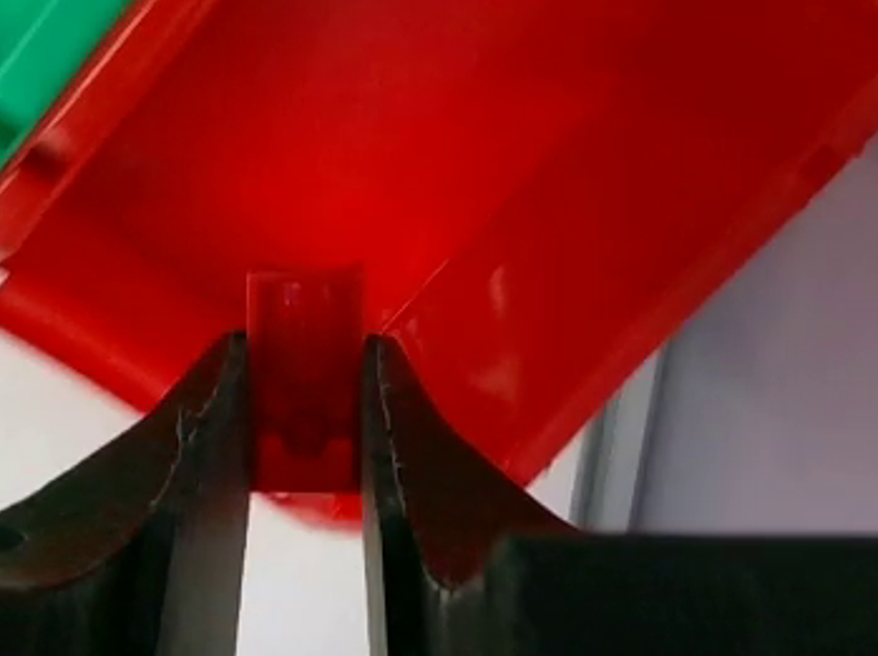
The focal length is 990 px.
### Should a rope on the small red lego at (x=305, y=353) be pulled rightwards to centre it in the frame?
yes

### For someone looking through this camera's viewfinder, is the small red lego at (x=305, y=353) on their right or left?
left

